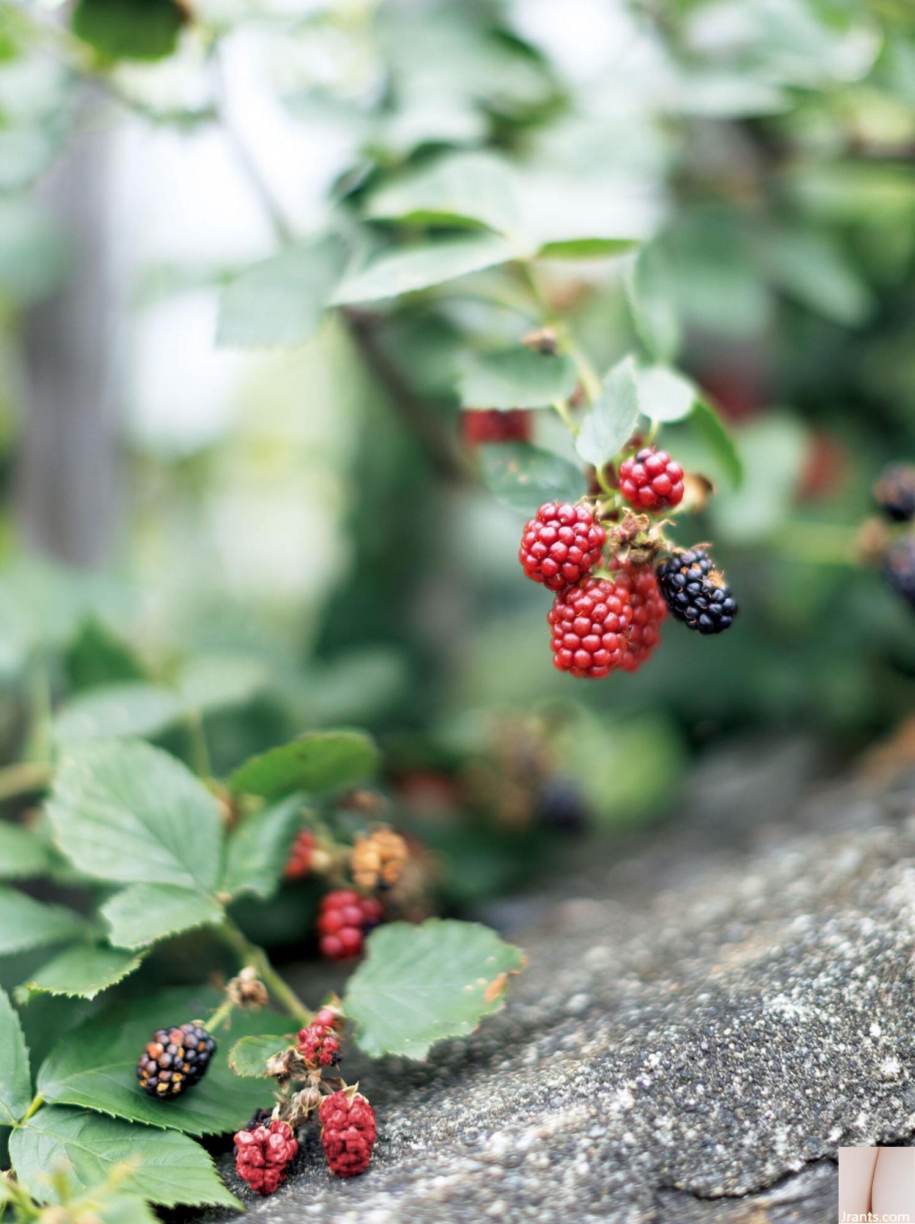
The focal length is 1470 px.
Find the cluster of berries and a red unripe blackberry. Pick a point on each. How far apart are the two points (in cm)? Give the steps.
Cluster of berries: at (626, 581), depth ≈ 27.6 cm
Red unripe blackberry: at (641, 613), depth ≈ 28.0 cm
Difference across the image ≈ 0.7 cm
Depth difference = 28.0 - 27.6 = 0.4 cm
Straight-line distance = sqrt(difference across the image^2 + depth difference^2) = sqrt(0.7^2 + 0.4^2) = 0.8 cm
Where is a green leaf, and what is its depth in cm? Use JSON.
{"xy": [120, 1049], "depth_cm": 28.1}
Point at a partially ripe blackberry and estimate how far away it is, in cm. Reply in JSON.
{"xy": [589, 626], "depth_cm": 26.8}
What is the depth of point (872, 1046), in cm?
27.1
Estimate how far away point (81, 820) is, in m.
0.29
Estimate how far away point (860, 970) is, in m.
0.28
